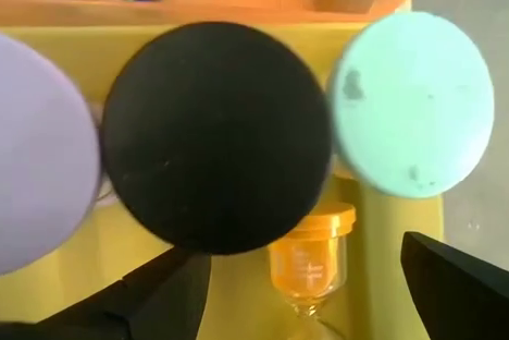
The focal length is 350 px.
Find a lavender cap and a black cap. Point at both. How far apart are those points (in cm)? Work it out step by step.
Lavender cap: pixel (0, 153), depth ~ 5.7 cm
Black cap: pixel (214, 136), depth ~ 6.7 cm
Offset across the image ~ 3.4 cm
Depth offset = 6.7 - 5.7 = 1.0 cm
Straight-line distance = sqrt(offset across the image**2 + depth offset**2) = sqrt(3.4**2 + 1.0**2) = 3.5 cm
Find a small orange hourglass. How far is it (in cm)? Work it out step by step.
Location: (305, 283)
Opposite edges: (271, 282), (342, 286)
Span in the image = sqrt((342 - 271)**2 + (286 - 282)**2) = 71 px
Actual span ~ 3.1 cm
Distance from the camera = focal length * actual span / span in the image = 350 * 3.1 / 71 = 15.3 cm
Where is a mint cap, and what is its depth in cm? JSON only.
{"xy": [416, 104], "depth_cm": 8.0}
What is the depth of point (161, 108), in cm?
6.4
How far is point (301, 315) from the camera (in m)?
0.164
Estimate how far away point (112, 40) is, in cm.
9.2
